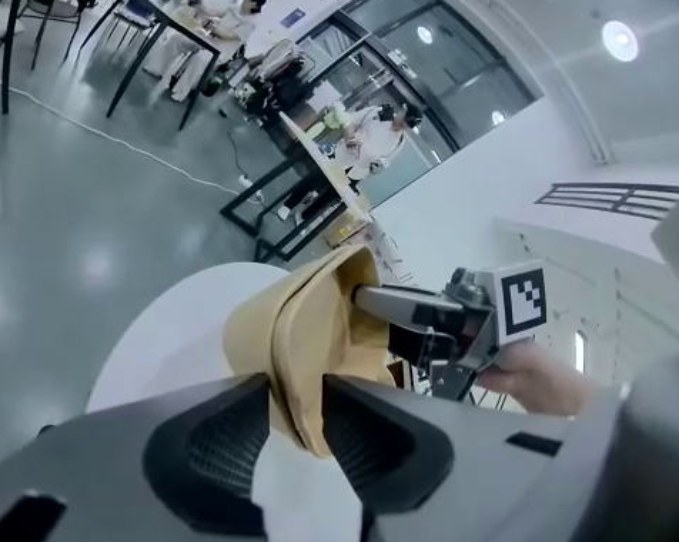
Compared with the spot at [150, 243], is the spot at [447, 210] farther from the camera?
yes
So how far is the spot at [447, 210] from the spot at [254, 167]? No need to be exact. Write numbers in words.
nine feet
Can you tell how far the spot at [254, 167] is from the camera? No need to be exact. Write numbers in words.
seven feet
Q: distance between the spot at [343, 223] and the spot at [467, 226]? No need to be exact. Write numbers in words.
seven feet
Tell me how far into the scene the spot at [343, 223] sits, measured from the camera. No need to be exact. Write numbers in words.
nine feet
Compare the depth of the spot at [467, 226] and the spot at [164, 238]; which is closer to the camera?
the spot at [164, 238]
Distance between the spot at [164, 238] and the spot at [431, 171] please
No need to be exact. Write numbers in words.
twelve feet
